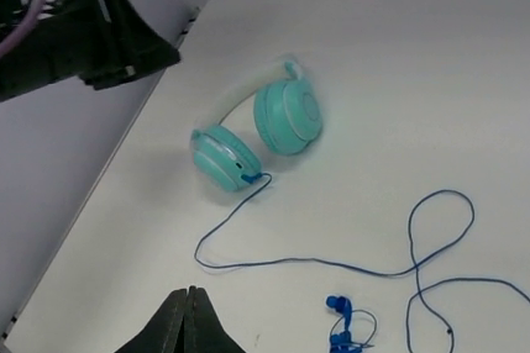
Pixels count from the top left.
To be level with the headphones near (x=287, y=115), the gripper must still advance 35 centimeters.
Measured left/right from the fingertips, the headphones near (x=287, y=115) sits 9 centimeters to the right.
